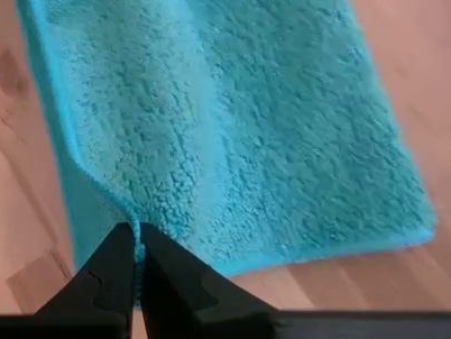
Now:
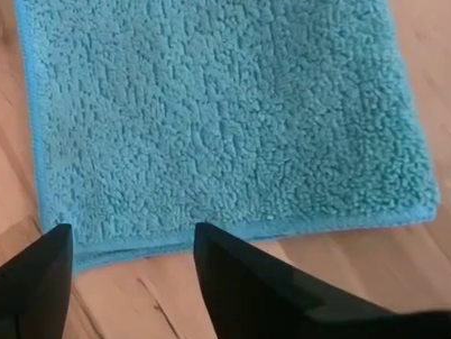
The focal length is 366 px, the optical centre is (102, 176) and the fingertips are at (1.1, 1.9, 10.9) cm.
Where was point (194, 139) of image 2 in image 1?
[205, 173]
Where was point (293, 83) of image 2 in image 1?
[290, 120]
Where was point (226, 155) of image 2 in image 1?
[234, 187]
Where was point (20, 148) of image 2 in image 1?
[36, 185]
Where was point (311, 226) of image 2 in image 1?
[322, 252]
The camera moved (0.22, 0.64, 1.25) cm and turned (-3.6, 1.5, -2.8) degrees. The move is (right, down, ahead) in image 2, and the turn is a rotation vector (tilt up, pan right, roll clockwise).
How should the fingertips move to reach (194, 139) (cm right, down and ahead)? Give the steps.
Match in image 1: (205, 173)
Lens distortion: small
With the camera's turn undone = (205, 173) rotated by (3.6, -1.5, 2.8) degrees = (196, 155)
Parallax in y = 155 - 139 = 16 px
Pixels from centre = 155 - 176 = -21 px
Depth = (focal length · move down - pixels from centre · move ahead) / parallax = (366 · 0.64 - (-21) · 1.25) / 16 = (234.24 - (-26.25)) / 16 = 260.49 / 16 = 16.3 cm
Right of the camera = (x - centre x) · depth / focal length = (194 - 102) · 16.3 / 366 = 4.1 cm
Down from the camera = (y - centre y) · depth / focal length = (139 - 176) · 16.3 / 366 = -1.6 cm
Offset = (right, down, depth) - fingertips = (4.1, -1.6, 16.3) - (1.1, 1.9, 10.9) = (3.0, -3.5, 5.4) cm
Between the fingers? no
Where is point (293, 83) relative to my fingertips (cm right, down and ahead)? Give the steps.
Match in image 1: (290, 120)
Lens distortion: small
With the camera's turn undone = (290, 120) rotated by (3.6, -1.5, 2.8) degrees = (283, 106)
Parallax in y = 106 - 83 = 23 px
Pixels from centre = 106 - 176 = -70 px
Depth = (focal length · move down - pixels from centre · move ahead) / parallax = (366 · 0.64 - (-70) · 1.25) / 23 = (234.24 - (-87.5)) / 23 = 321.74 / 23 = 14.0 cm
Right of the camera = (x - centre x) · depth / focal length = (293 - 102) · 14.0 / 366 = 7.3 cm
Down from the camera = (y - centre y) · depth / focal length = (83 - 176) · 14.0 / 366 = -3.6 cm
Offset = (right, down, depth) - fingertips = (7.3, -3.6, 14.0) - (1.1, 1.9, 10.9) = (6.2, -5.5, 3.1) cm
Between the fingers? no
